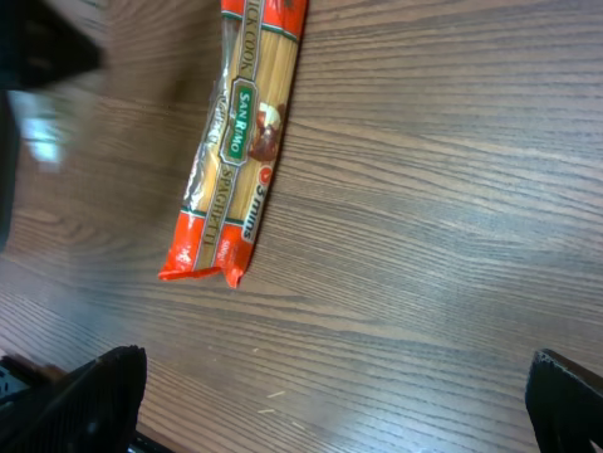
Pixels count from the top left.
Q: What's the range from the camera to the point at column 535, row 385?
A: It's 8.8 centimeters away.
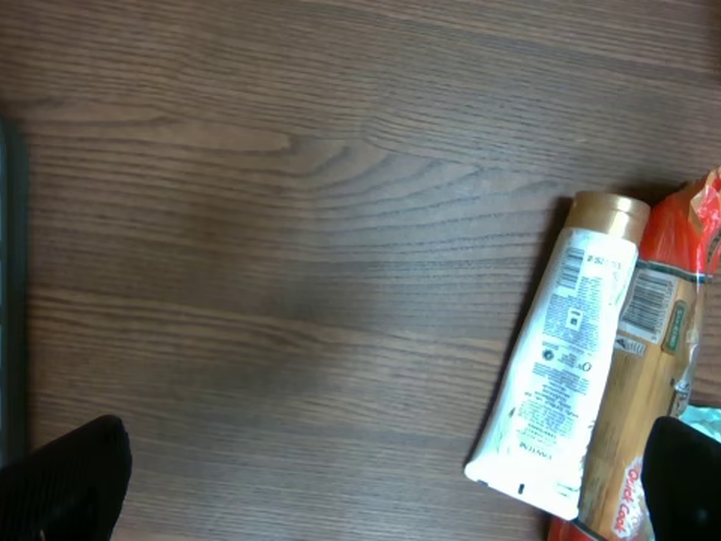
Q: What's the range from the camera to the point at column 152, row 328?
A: It's 33.3 centimeters away.
